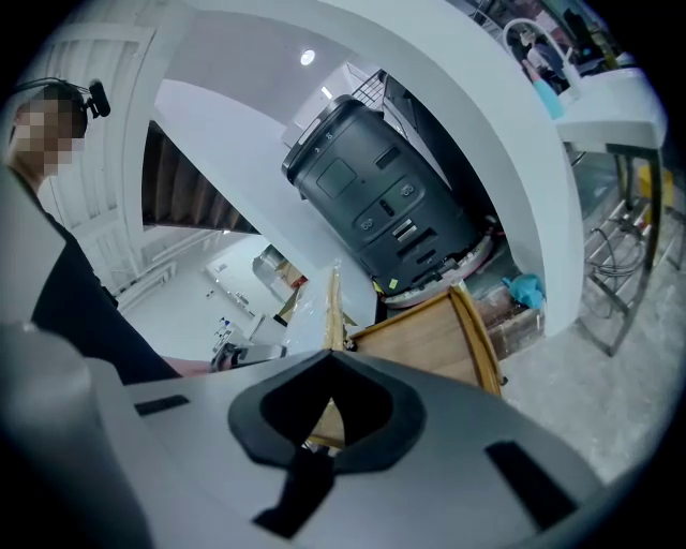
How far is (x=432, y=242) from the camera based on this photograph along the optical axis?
27.25 inches

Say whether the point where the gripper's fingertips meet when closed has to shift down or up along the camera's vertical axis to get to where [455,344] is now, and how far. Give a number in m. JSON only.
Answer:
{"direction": "down", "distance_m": 0.070}

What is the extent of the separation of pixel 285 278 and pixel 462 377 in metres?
1.452

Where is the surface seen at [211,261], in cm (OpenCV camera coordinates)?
(-240.7, -24.2, 265.5)

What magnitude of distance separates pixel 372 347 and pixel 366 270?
2.792 feet

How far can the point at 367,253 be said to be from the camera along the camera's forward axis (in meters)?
0.819

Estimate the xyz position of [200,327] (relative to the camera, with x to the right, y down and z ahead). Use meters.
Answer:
(-2.198, 0.871, 2.091)

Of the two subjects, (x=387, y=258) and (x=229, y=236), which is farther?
(x=229, y=236)

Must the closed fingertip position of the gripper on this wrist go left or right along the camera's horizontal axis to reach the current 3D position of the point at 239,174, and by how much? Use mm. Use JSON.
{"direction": "left", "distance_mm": 546}

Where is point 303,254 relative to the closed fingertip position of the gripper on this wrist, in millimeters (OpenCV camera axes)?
(-157, -147, 679)

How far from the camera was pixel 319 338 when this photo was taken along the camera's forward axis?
0.594ft

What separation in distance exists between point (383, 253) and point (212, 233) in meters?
3.215

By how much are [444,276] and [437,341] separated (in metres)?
0.573

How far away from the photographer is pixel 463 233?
645 mm

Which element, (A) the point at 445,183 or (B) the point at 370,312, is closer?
(A) the point at 445,183

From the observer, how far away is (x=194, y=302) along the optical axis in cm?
218.8

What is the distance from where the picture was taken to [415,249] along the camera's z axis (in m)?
0.736

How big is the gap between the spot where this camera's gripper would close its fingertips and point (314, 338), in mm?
88

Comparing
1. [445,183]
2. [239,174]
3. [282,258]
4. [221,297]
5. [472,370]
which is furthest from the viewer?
[221,297]

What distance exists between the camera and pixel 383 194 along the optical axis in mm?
650

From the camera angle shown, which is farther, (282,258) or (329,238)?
(282,258)

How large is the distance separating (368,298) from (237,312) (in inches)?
104.33

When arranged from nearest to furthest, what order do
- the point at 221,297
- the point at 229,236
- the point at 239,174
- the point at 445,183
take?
1. the point at 445,183
2. the point at 239,174
3. the point at 221,297
4. the point at 229,236

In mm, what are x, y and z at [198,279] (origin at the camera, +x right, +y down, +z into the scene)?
(-2500, 102, 2409)

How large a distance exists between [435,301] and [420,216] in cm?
47.9

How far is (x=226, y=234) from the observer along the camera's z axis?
283.8 centimetres

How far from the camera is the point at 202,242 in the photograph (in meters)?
2.606
